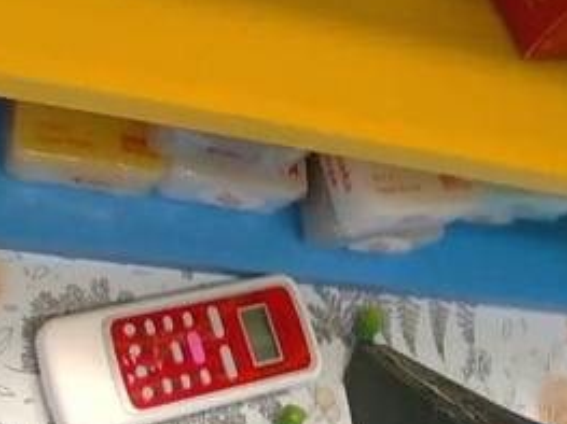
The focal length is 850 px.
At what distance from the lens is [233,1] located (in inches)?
11.52

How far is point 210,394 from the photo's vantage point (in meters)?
0.372

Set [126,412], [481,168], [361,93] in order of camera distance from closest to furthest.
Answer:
[361,93], [481,168], [126,412]

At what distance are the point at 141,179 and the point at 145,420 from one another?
107mm

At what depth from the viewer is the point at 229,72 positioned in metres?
0.280

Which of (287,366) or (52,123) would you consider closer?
(52,123)

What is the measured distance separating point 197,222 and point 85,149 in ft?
0.239

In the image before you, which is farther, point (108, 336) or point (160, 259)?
point (160, 259)

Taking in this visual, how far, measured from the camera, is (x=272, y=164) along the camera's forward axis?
389 millimetres

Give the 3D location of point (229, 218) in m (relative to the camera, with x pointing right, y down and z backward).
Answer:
(-0.027, 0.003, -0.417)

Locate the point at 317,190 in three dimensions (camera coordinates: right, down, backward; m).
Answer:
(0.015, -0.010, -0.421)

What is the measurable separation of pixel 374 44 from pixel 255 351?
151 mm

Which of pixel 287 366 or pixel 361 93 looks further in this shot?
pixel 287 366

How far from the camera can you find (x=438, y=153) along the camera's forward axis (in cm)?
31.4

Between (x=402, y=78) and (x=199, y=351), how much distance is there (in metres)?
0.146

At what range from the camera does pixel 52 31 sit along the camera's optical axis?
253 mm

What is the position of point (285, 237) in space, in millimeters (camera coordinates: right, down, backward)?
(0, 13, -429)

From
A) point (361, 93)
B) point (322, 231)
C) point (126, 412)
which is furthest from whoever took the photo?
point (322, 231)

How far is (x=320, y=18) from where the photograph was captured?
12.19 inches

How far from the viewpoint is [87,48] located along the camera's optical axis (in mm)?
257

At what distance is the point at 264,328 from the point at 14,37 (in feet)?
0.655

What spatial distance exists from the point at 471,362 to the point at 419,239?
0.078m

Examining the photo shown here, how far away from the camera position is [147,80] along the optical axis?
0.263m
